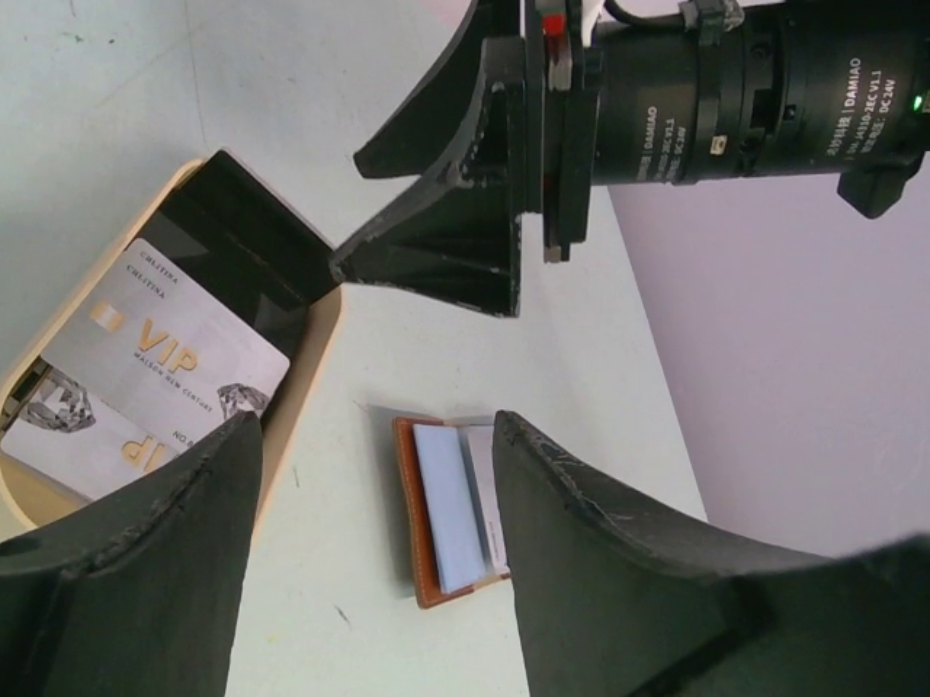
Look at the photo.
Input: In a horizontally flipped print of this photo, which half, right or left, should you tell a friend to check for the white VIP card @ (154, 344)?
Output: Right
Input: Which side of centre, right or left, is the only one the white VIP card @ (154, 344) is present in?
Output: Left
